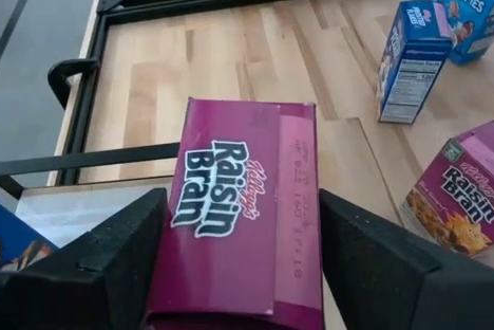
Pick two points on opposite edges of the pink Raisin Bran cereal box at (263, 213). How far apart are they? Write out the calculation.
Real size ≈ 4.0 cm
Opposite edges: (168, 214), (318, 213)
Size in pixels = √((318 − 168)² + (214 − 213)²) = 150 px
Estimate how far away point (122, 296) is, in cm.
6.8
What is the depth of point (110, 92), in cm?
51.9
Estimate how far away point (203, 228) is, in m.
0.088
